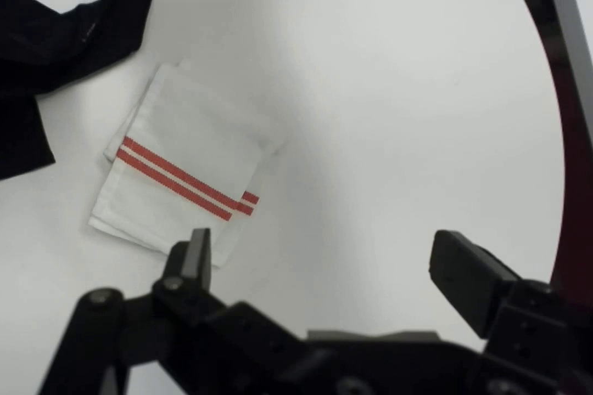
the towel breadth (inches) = 7
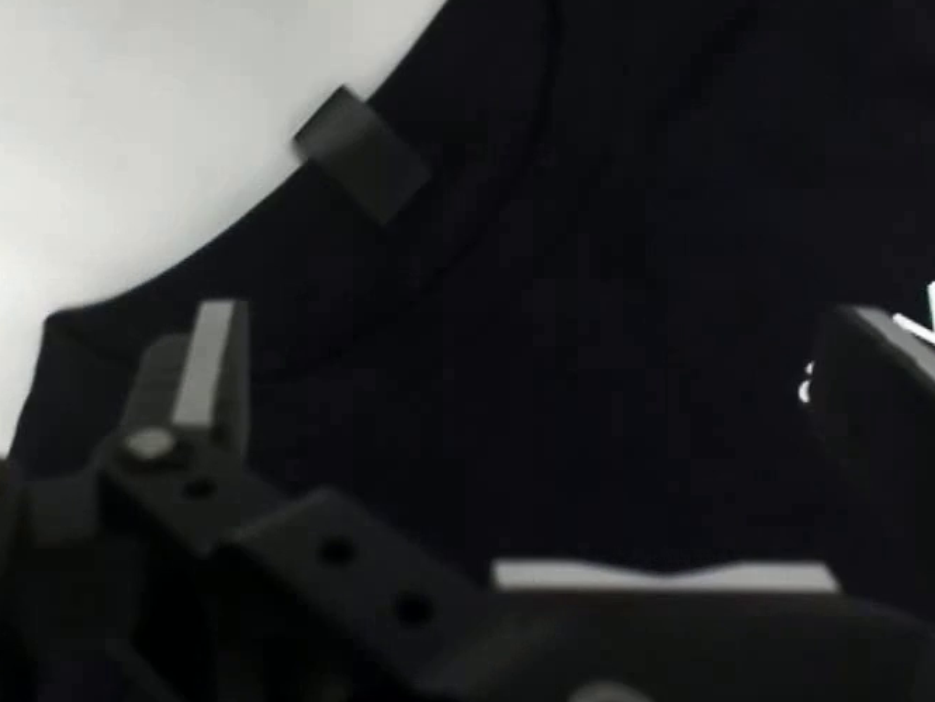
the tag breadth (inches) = 1
